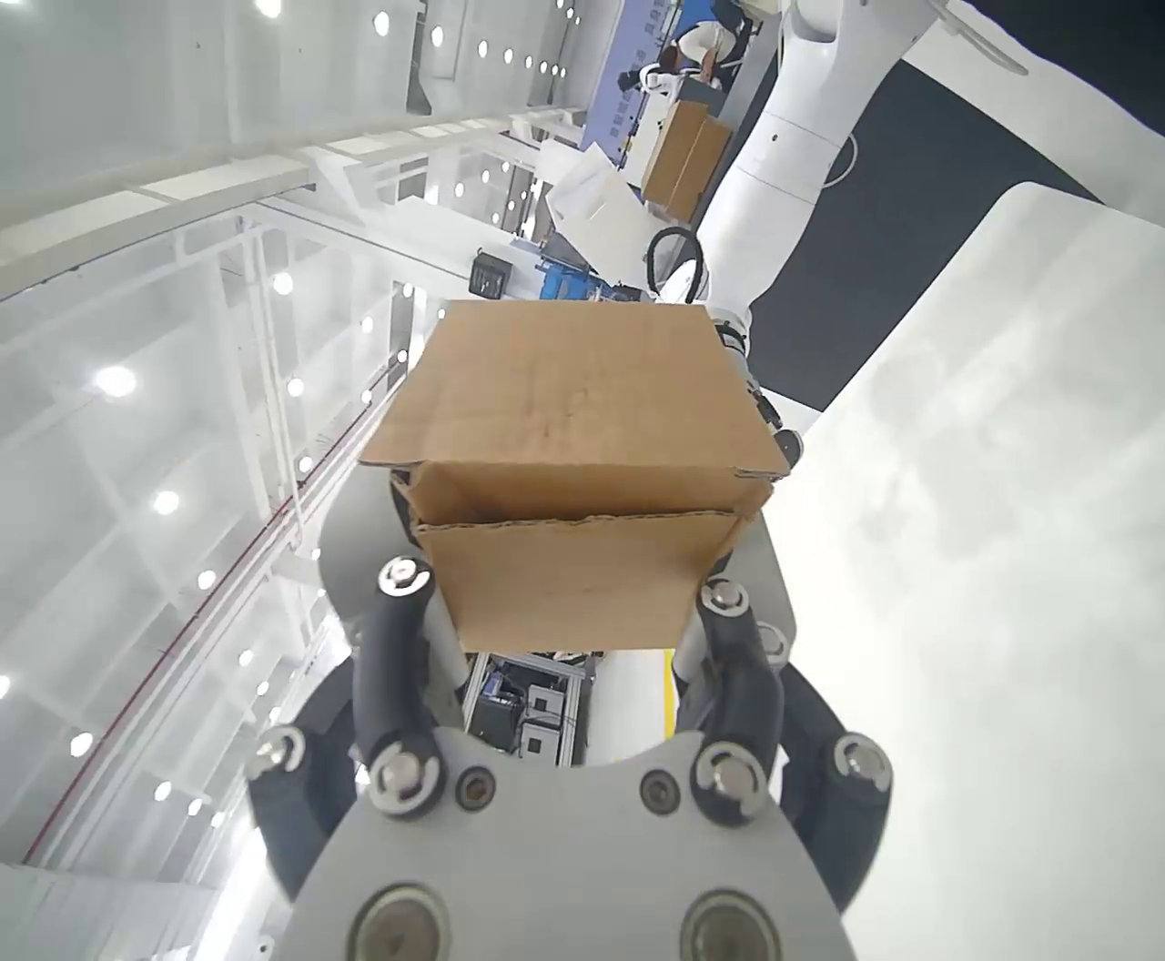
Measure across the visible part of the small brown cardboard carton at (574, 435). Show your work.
True size ≈ 10.3 cm
Opposite edges: (574, 302), (574, 650)
Size in pixels = 650 - 302 = 348 px
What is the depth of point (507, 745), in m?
3.18
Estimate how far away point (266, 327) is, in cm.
557.5
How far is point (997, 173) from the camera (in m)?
0.84
